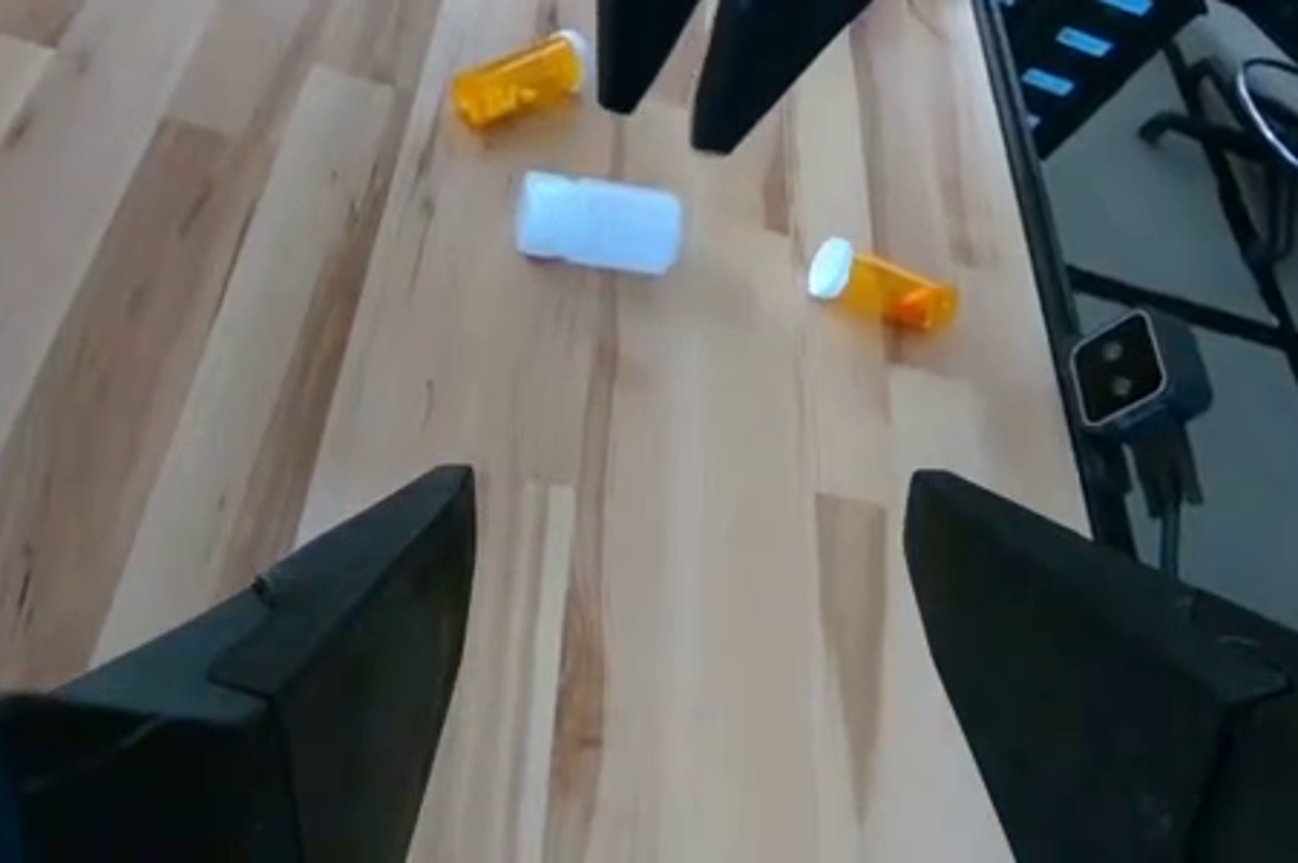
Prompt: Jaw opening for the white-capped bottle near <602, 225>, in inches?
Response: Measured across, the white-capped bottle near <602, 225> comes to 1.3 in.

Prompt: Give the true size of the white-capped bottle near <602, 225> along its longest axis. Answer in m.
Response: The overall length of the white-capped bottle near <602, 225> works out to 0.064 m.

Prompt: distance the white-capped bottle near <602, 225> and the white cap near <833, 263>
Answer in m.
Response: The distance from the white-capped bottle near <602, 225> to the white cap near <833, 263> is 0.108 m.

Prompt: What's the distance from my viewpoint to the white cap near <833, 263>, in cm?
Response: In this image, the depth of the white cap near <833, 263> is roughly 40.5 cm.

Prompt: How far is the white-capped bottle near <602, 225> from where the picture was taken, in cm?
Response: From the lens, the white-capped bottle near <602, 225> is about 36.5 cm away.

